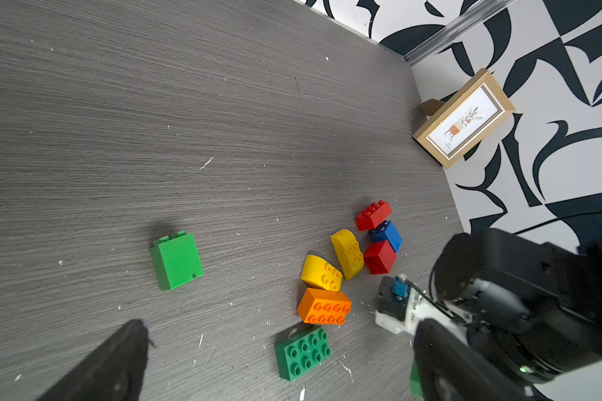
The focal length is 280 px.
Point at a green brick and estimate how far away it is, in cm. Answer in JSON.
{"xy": [175, 253], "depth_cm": 25.1}
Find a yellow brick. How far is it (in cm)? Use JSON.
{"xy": [320, 275], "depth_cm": 35.6}
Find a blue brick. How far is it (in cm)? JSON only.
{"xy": [384, 232], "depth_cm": 44.8}
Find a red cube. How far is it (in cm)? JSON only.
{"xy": [378, 256], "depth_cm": 42.1}
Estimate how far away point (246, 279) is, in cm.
31.8
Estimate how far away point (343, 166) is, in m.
0.489
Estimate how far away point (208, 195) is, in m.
0.321
